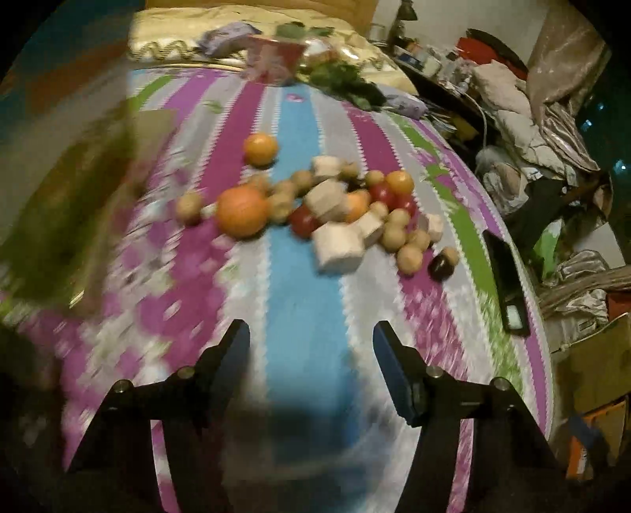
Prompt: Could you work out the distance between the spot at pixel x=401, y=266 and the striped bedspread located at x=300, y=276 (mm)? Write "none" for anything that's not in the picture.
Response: 96 millimetres

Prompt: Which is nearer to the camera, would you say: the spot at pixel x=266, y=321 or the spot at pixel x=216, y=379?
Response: the spot at pixel x=216, y=379

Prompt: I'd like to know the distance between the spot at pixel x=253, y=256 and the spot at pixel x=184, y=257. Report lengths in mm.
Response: 53 millimetres

